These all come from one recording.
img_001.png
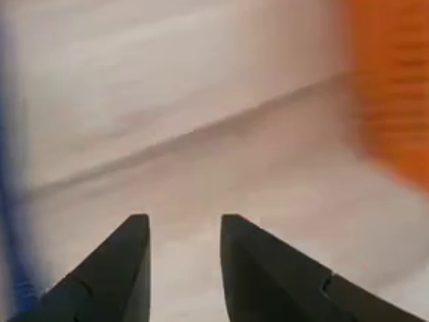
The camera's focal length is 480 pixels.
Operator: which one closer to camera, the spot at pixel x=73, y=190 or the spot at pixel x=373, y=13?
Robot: spot at pixel x=73, y=190
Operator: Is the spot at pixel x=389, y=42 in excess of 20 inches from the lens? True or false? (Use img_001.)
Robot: false
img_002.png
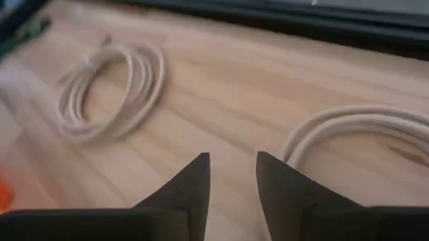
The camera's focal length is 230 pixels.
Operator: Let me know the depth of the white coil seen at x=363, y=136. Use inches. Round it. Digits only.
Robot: 7
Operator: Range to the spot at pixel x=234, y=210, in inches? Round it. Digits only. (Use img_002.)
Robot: 7
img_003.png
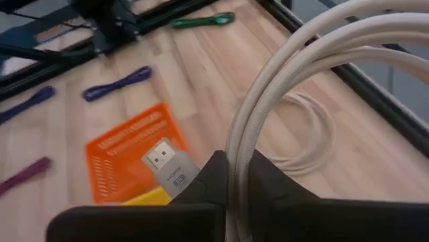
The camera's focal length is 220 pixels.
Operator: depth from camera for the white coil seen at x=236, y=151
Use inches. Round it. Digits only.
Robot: 4
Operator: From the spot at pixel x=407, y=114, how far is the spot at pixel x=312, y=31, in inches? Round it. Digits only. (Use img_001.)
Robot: 2
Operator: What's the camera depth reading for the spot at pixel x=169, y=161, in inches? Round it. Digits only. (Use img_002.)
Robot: 9
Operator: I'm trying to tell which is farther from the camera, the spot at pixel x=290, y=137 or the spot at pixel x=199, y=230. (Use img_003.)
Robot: spot at pixel x=290, y=137
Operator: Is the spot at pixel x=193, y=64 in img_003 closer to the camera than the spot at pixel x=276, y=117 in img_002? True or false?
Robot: false
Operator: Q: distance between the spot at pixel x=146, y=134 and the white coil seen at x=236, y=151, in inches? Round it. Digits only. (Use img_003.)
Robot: 13
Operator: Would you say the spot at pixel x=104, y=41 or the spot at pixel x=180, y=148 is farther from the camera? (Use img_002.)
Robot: spot at pixel x=104, y=41
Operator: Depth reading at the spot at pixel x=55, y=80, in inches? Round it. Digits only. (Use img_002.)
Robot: 14
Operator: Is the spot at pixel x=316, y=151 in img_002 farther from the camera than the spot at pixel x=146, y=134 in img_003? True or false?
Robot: false
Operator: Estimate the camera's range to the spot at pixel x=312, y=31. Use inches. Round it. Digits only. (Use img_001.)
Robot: 9
